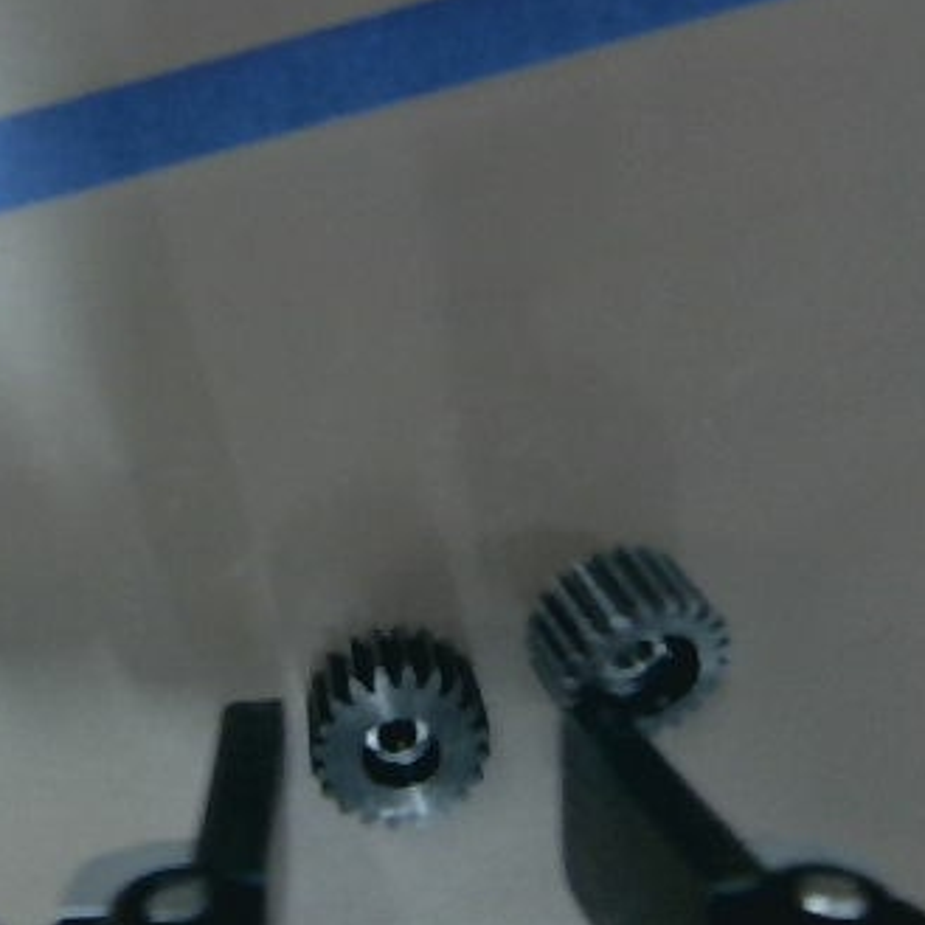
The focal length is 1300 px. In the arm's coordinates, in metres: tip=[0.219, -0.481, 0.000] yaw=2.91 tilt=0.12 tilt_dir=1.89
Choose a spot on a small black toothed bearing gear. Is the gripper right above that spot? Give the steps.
Small black toothed bearing gear: at (397, 721)
Where the gripper would land: (434, 779)
Offset right in the picture: about -0.004 m
Offset up in the picture: about 0.009 m
Picture right, in the arm's axes = (cos(yaw), sin(yaw)) = (cos(2.91), sin(2.91)) = (-0.973, 0.230)
Picture up, in the arm's axes = (-sin(yaw), cos(yaw)) = (-0.230, -0.973)
Move = offset right * picture right + offset up * picture up = -0.004 * (-0.973, 0.230) + 0.009 * (-0.230, -0.973) = (0.002, -0.010) m
New position = tip + move = (0.219, -0.481) + (0.002, -0.010) = (0.221, -0.491) m
Distance to move = sqrt(0.002^2 + (-0.010)^2) = 0.010 m
Lined up (within 0.02 m)? 0.010 < 0.02, so yes
